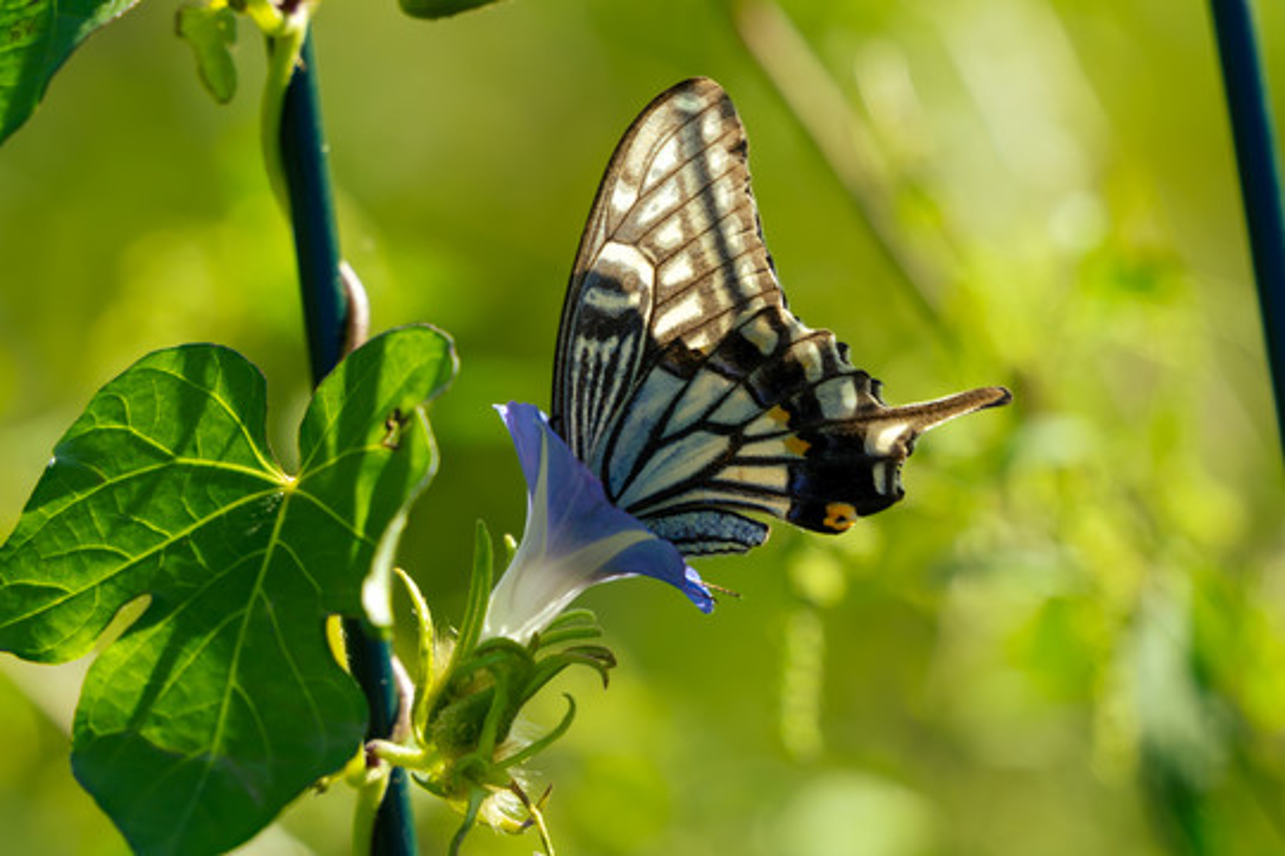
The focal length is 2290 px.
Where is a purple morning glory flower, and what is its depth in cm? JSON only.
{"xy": [572, 538], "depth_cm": 26.8}
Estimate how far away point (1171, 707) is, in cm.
37.1
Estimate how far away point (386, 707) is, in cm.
25.1
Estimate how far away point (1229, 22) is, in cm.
28.5
